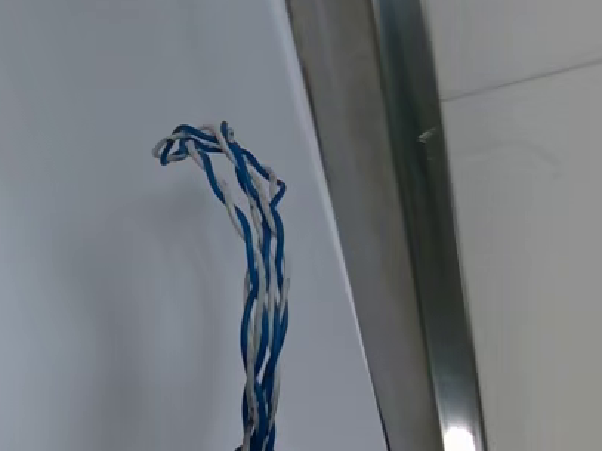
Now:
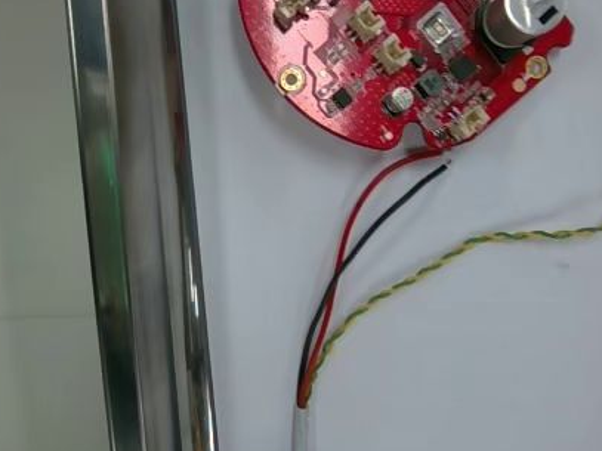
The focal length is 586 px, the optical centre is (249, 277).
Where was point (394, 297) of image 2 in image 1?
out of view
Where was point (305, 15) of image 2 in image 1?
out of view
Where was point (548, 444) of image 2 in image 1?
out of view
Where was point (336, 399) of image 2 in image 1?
out of view
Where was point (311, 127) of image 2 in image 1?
out of view
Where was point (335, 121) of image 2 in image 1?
out of view
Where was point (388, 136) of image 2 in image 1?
out of view
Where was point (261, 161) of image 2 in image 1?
out of view
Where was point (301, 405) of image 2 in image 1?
out of view
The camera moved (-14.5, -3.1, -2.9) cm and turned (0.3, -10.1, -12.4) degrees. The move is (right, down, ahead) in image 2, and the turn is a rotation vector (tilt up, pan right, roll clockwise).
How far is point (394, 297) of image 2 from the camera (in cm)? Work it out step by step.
Match in image 1: out of view, so can't triangulate
Estimated depth ≈ 18.6 cm
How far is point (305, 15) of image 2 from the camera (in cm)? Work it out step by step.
Match in image 1: out of view, so can't triangulate
Estimated depth ≈ 15.7 cm
